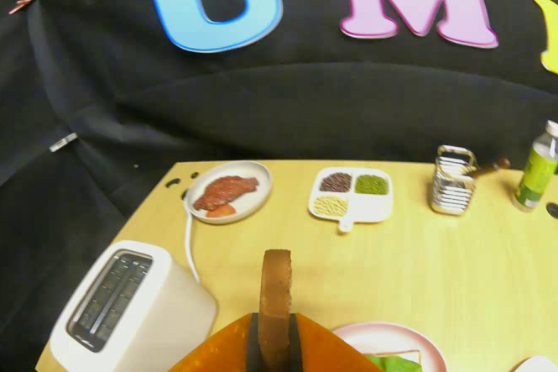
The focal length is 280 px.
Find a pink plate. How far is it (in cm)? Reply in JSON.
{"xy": [376, 337], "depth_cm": 30.6}
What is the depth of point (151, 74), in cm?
59.2
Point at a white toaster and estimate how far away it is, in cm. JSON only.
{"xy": [133, 322], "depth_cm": 22.4}
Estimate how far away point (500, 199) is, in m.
0.439
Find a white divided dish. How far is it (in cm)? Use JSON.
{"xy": [368, 205], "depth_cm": 48.8}
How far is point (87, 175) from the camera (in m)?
0.795
